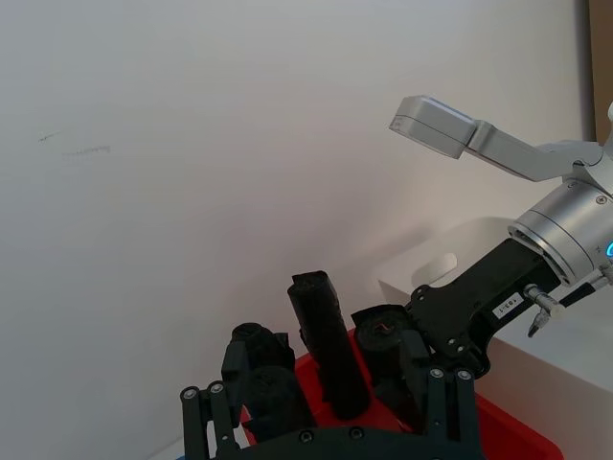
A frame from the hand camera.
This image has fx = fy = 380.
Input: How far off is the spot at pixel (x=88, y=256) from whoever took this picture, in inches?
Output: 15.2
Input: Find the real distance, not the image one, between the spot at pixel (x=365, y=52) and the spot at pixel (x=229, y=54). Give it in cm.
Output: 18.7
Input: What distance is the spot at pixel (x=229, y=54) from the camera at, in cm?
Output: 42.8
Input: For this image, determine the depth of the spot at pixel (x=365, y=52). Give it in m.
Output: 0.505
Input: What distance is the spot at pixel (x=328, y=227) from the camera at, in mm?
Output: 514
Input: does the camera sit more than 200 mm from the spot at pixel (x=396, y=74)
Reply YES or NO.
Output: YES
